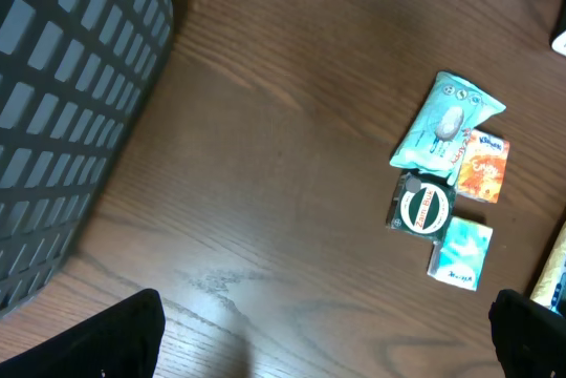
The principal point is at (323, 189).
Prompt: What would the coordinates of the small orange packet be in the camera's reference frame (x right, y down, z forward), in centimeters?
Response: 18.1, -3.6, 38.0

